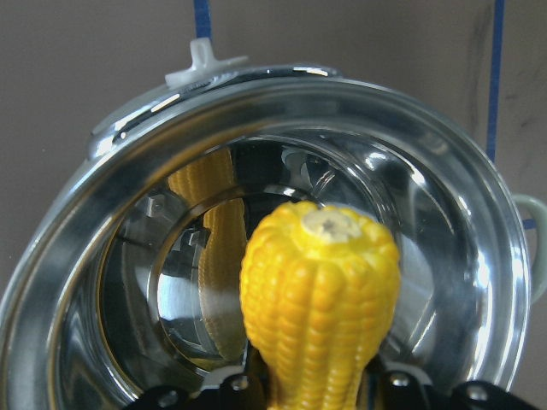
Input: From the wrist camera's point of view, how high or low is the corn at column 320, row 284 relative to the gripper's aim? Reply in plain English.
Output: The corn at column 320, row 284 is 40 millimetres up.
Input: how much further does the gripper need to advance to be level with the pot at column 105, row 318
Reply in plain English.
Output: Still 58 millimetres.
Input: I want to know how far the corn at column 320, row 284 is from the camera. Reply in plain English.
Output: Close to 113 millimetres.
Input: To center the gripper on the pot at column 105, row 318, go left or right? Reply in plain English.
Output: Left!
